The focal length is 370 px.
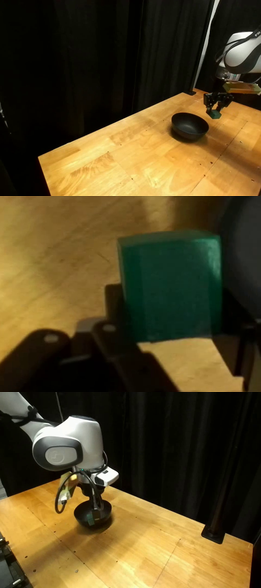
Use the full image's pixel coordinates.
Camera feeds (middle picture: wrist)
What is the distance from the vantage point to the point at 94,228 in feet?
0.81

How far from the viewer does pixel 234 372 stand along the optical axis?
0.14 m

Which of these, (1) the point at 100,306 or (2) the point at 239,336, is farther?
(1) the point at 100,306

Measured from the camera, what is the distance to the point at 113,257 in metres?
0.26

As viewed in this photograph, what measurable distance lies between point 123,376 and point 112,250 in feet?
0.55

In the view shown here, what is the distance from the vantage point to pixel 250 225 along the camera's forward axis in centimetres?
23.8

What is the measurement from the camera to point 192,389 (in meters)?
0.30

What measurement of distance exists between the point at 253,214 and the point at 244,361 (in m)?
0.13

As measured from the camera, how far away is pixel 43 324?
0.874 ft

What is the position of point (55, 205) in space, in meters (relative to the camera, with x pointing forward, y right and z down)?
(0.240, -0.049, -0.058)

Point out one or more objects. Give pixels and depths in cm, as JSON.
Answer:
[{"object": "green block", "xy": [171, 287], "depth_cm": 14.5}]

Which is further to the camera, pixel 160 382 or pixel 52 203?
pixel 52 203

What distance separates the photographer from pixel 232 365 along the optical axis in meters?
0.14

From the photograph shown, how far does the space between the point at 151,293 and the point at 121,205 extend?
0.12m

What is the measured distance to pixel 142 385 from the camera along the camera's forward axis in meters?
0.09

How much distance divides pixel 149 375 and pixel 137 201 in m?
0.17

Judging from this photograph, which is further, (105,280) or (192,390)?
(192,390)

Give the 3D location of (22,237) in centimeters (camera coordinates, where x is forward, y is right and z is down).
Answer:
(24.4, -7.2, -3.8)
